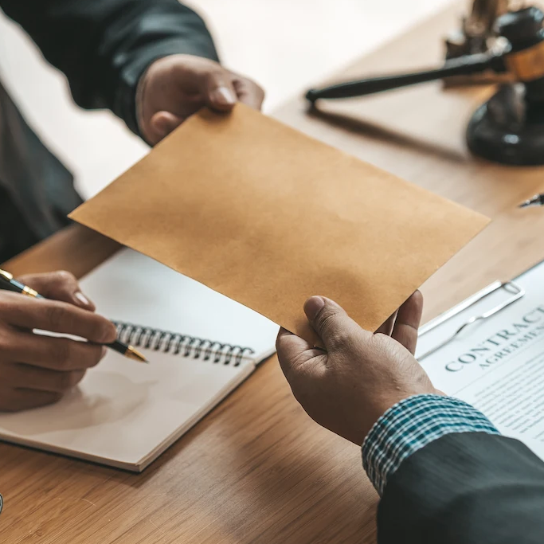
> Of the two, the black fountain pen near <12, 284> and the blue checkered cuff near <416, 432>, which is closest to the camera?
It looks like the blue checkered cuff is nearer.
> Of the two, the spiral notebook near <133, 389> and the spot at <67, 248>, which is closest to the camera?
It looks like the spiral notebook near <133, 389> is nearer.
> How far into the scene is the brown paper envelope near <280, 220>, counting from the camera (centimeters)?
82.0 cm or so.
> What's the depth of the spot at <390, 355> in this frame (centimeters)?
About 74.8 cm from the camera.
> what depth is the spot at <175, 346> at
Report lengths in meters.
About 0.877 m.
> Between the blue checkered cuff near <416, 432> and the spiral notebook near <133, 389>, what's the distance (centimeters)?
The distance is about 21.4 cm.
